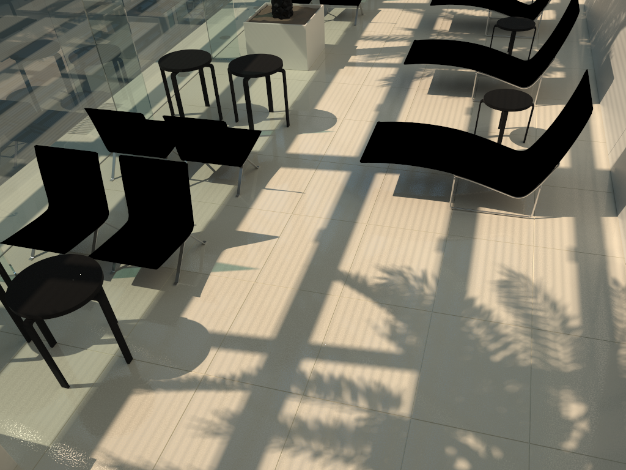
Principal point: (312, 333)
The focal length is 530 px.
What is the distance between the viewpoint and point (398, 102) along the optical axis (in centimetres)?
745

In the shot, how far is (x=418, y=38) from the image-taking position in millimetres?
9128

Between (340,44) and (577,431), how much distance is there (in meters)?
7.88

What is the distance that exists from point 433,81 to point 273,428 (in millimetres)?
6310

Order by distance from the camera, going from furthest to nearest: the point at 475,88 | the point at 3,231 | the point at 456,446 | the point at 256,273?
the point at 475,88
the point at 3,231
the point at 256,273
the point at 456,446

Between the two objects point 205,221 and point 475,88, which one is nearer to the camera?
point 205,221

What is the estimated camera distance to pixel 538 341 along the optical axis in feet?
14.2

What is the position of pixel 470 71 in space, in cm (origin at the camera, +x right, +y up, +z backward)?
(239, 398, -808)

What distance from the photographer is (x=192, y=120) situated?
17.9 ft

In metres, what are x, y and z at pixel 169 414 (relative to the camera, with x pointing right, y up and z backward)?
(-1.07, -0.60, -3.99)

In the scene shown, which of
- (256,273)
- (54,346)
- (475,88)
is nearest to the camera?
(54,346)

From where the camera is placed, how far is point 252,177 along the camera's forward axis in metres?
6.26

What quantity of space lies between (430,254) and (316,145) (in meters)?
2.50

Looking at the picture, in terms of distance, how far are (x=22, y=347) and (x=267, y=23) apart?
20.3ft

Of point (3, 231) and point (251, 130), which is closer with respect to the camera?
point (3, 231)

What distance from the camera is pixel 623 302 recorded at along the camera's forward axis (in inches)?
181

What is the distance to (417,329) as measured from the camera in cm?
447

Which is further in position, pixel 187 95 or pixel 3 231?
pixel 187 95

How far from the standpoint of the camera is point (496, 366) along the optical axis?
4.16 m

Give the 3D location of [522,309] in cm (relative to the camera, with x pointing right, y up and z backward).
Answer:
(180, 21, -458)

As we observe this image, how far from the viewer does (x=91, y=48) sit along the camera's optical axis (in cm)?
612

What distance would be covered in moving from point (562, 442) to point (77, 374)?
3.70 m

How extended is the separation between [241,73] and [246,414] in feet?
14.8
